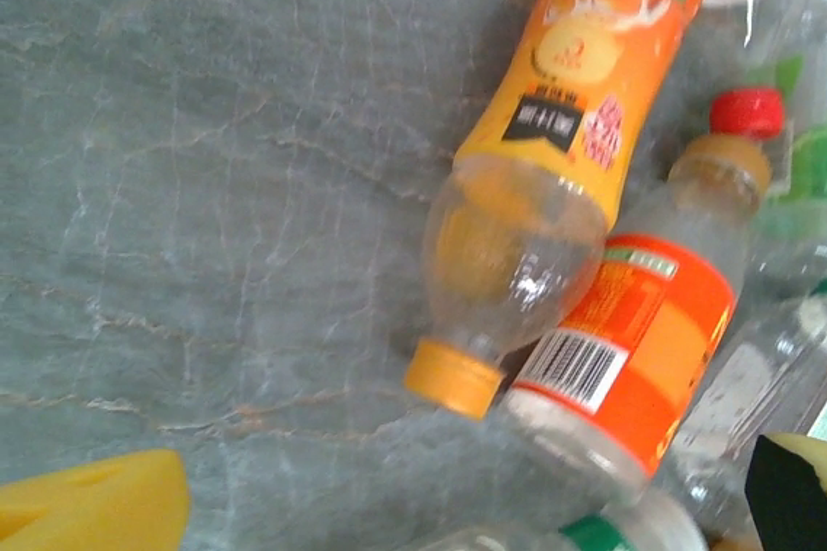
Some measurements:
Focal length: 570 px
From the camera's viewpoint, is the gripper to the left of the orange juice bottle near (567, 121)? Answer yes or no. yes
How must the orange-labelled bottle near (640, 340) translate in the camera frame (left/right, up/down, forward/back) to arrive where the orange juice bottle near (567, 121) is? 0.026 m left; 0.073 m up; 0.008 m back
